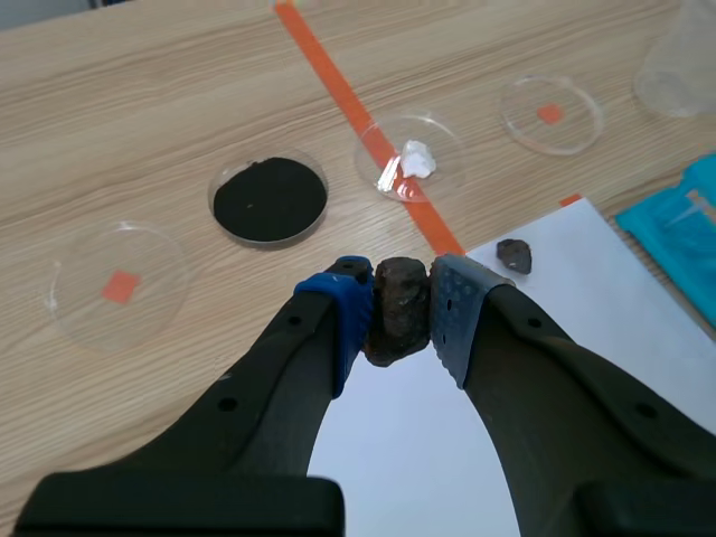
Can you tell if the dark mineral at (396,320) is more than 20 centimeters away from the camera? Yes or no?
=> No
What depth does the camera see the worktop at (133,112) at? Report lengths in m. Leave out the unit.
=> 0.358
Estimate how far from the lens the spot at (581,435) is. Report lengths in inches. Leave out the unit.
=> 3.1
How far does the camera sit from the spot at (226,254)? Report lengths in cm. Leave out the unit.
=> 30.7
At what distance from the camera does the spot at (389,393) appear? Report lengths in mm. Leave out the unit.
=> 271
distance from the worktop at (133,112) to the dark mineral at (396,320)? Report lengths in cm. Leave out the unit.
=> 33.6
